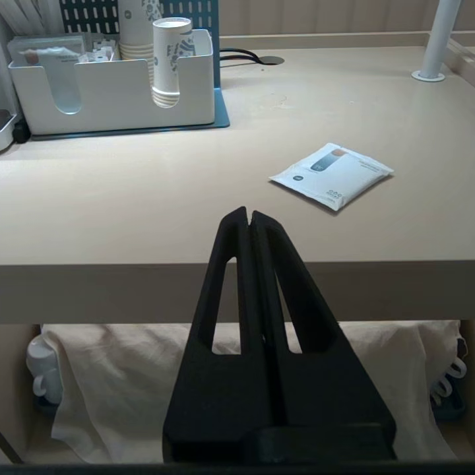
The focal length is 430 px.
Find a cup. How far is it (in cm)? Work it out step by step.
Pixel: (172, 28)
Edge pixels: (154, 55), (194, 55)
Size in the image = 194 - 154 = 40 px
True size ≈ 5.4 cm
Depth = focal length * true size / size in the image = 430 * 5.4 / 40 = 58.0 cm
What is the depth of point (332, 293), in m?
0.44
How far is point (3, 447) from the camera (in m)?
0.70
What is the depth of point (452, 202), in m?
0.48
